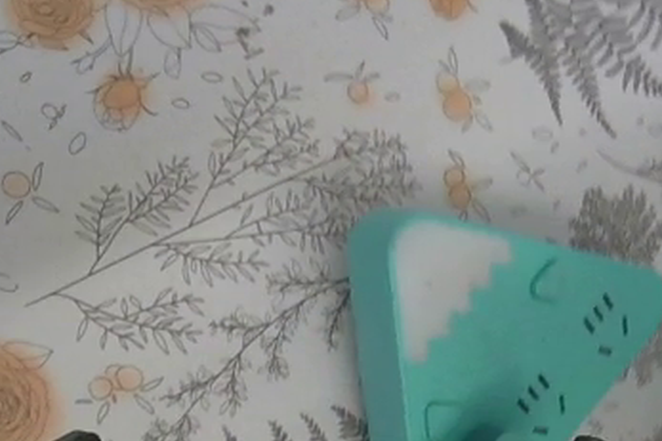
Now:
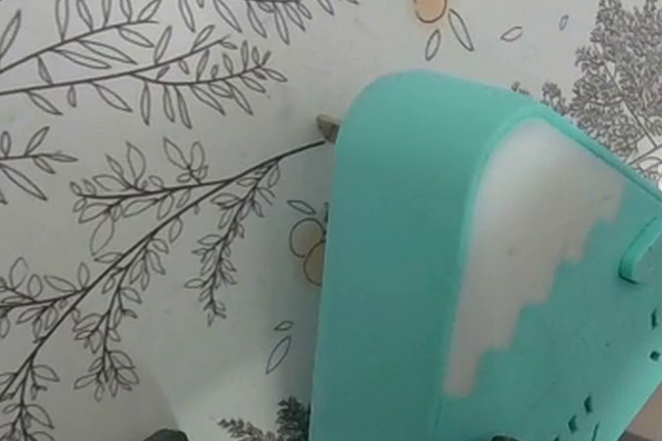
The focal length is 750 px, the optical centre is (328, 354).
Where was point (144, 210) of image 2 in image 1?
[298, 291]
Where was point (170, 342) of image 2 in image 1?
[307, 358]
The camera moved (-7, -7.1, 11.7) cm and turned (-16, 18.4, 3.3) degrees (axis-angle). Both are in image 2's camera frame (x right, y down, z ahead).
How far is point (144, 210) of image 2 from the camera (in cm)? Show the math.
In image 1: (298, 291)
Lens distortion: small
Without the rotation = (298, 291) rotated by (16, -18.4, -3.3) degrees = (21, 64)
Parallax in y = 64 − 210 = -146 px
Pixels from centre = 64 − 354 = -290 px
Depth = (focal length × move down − pixels from centre × move ahead) / parallax = (750 × (-7.1) − (-290) × 11.7) / (-146) = (-5325 − (-3393)) / (-146) = -1932 / (-146) = 13.2 cm
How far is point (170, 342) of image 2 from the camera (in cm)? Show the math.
In image 1: (307, 358)
Lens distortion: small
Without the rotation = (307, 358) rotated by (16, -18.4, -3.3) degrees = (41, 143)
Parallax in y = 143 − 342 = -199 px
Pixels from centre = 143 − 354 = -211 px
Depth = (focal length × move down − pixels from centre × move ahead) / parallax = (750 × (-7.1) − (-211) × 11.7) / (-199) = (-5325 − (-2468.7)) / (-199) = -2856.3 / (-199) = 14.4 cm
